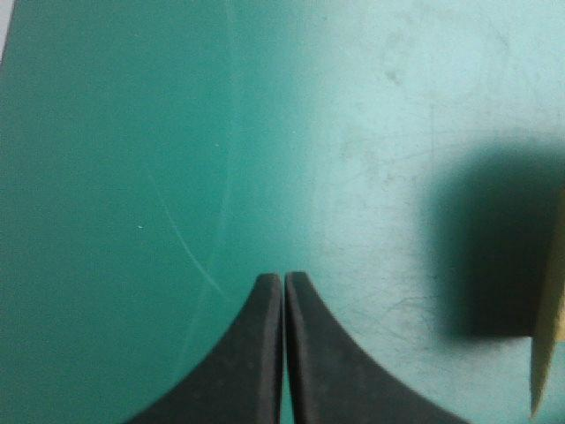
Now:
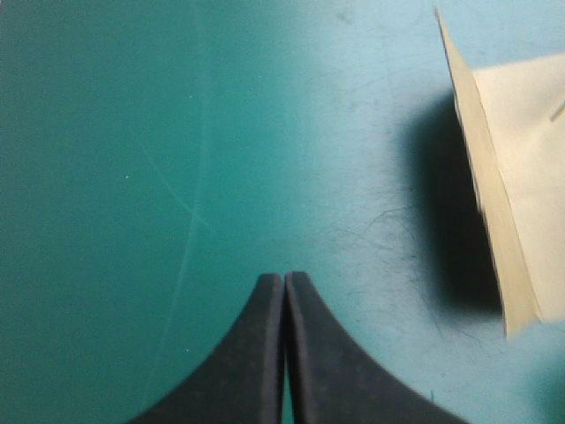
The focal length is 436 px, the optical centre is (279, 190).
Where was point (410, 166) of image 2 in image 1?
[442, 254]
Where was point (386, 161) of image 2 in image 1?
[417, 245]
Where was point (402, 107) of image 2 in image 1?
[441, 188]
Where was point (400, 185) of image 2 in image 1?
[428, 273]
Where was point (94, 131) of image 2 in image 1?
[108, 168]
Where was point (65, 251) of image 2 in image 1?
[71, 296]
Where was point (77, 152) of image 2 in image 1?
[89, 189]
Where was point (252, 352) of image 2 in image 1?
on the gripper
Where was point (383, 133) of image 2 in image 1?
[418, 214]
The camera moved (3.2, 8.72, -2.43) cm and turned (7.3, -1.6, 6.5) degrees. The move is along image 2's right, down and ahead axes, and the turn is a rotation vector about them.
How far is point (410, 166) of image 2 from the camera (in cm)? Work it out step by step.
Match in image 1: (442, 254)
Lens distortion: small
Without the rotation = (442, 254) rotated by (-7.3, 1.6, -6.5) degrees = (470, 293)
Disparity in y = 293 - 166 = 127 px
Pixels from centre = 293 - 190 = 103 px
Depth = (focal length · move down - pixels from centre · move ahead) / disparity = (436 · 8.72 - 103 · (-2.43)) / 127 = (3801.92 - (-250.29)) / 127 = 4052.21 / 127 = 31.9 cm
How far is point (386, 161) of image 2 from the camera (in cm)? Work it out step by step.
Match in image 1: (417, 245)
Lens distortion: small
Without the rotation = (417, 245) rotated by (-7.3, 1.6, -6.5) degrees = (443, 286)
Disparity in y = 286 - 161 = 125 px
Pixels from centre = 286 - 190 = 96 px
Depth = (focal length · move down - pixels from centre · move ahead) / disparity = (436 · 8.72 - 96 · (-2.43)) / 125 = (3801.92 - (-233.28)) / 125 = 4035.2 / 125 = 32.3 cm
